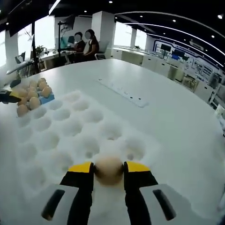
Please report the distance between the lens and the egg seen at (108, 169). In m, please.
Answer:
0.099 metres
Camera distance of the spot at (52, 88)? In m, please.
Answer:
0.374 metres
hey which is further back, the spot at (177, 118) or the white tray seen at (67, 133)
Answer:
the spot at (177, 118)
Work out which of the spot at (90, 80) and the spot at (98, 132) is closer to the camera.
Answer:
the spot at (98, 132)
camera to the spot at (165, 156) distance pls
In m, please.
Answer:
0.189 metres
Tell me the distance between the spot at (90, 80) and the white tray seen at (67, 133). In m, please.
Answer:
0.351 metres
